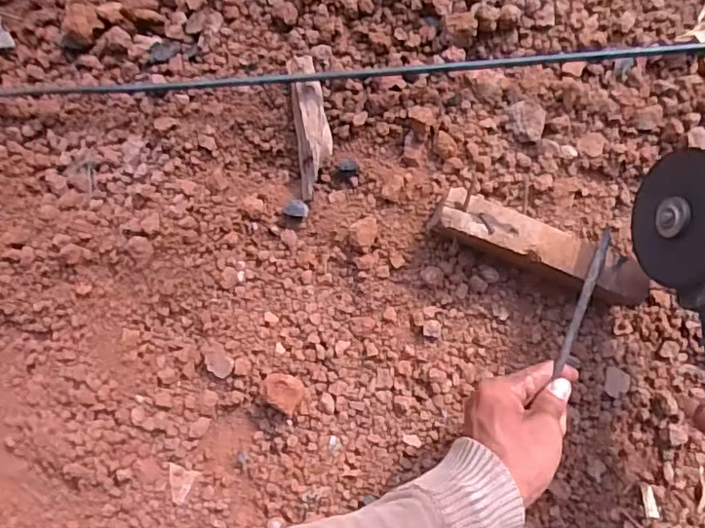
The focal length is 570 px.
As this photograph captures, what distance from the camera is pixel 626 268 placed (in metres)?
0.475

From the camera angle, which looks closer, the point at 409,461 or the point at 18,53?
the point at 409,461

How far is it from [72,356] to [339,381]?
26.5 centimetres

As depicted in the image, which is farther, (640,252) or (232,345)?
(232,345)

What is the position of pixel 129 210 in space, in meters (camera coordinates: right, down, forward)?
(-0.218, -0.052, 0.560)

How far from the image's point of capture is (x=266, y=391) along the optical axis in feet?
1.719

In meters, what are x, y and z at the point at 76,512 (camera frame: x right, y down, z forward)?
(-0.263, 0.238, 0.553)

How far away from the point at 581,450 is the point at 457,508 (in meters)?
0.192

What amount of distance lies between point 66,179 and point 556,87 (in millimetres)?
484

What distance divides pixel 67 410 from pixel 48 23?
394 millimetres

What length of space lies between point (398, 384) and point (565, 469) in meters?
0.166

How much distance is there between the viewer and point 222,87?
566mm

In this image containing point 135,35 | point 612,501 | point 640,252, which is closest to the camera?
point 640,252

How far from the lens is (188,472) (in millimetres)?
546

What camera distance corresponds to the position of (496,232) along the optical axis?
18.63 inches

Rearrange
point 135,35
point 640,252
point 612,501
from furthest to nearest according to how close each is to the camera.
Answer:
point 135,35 → point 612,501 → point 640,252

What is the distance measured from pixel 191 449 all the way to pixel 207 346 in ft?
0.324

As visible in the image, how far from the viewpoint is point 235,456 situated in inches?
21.62

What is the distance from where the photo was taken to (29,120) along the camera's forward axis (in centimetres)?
57.6

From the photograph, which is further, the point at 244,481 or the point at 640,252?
the point at 244,481

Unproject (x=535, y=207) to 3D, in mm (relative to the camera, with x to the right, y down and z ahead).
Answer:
(170, -52, 524)

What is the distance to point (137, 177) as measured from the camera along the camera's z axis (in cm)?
56.5

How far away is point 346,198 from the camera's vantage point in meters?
0.550
